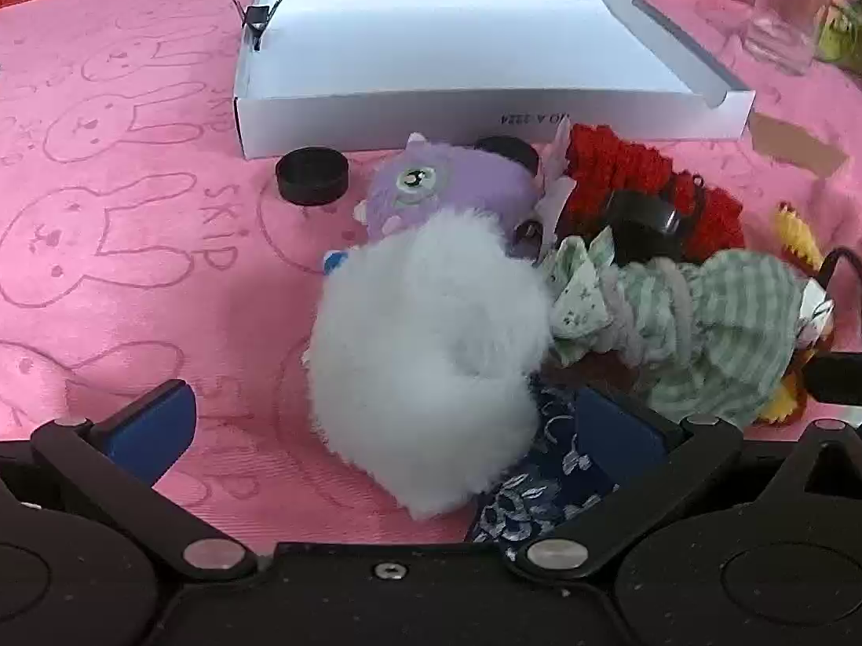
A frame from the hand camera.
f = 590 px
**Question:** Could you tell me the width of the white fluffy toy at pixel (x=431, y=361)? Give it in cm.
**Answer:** about 8.3 cm

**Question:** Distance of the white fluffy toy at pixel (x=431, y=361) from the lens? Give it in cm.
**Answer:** about 16.0 cm

